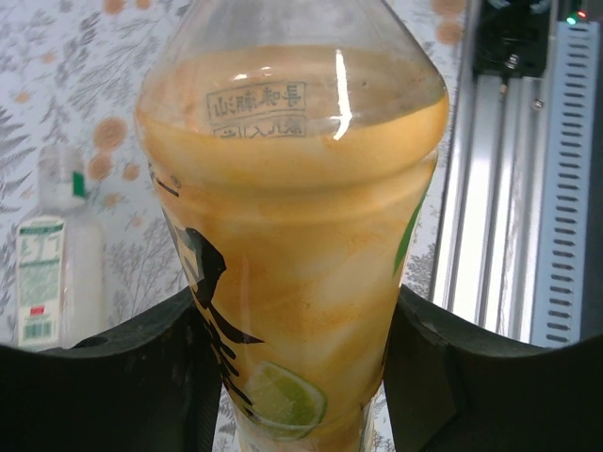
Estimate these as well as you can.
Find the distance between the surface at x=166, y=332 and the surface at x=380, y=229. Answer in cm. 5.0 cm
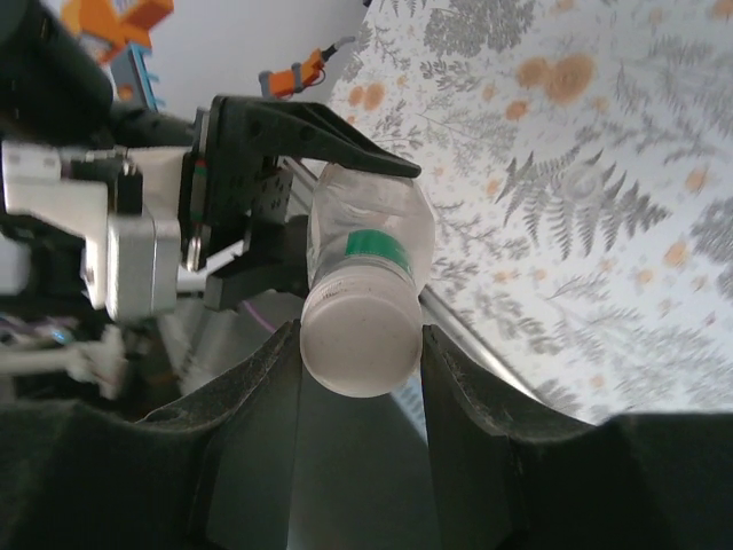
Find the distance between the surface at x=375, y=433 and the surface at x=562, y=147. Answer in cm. 39.2 cm
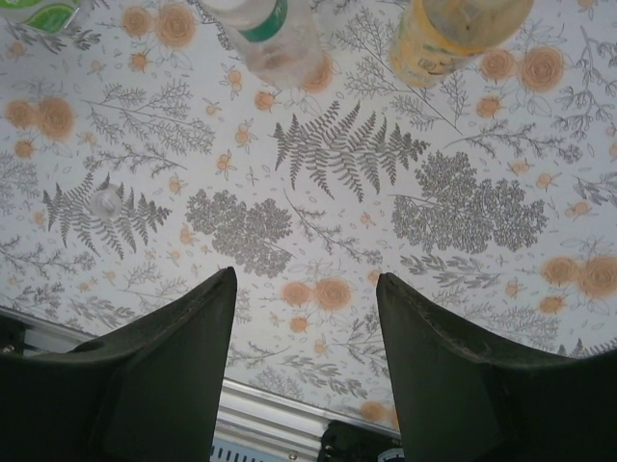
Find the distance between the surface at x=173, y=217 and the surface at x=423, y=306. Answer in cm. 37.8 cm
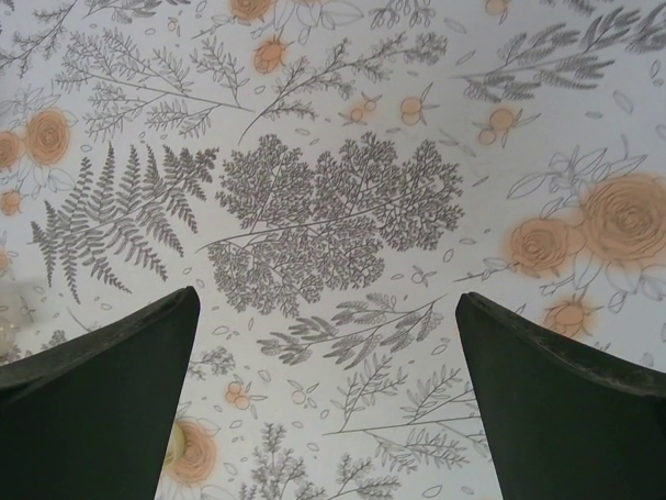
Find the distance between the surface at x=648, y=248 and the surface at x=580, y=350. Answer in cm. 15.2 cm
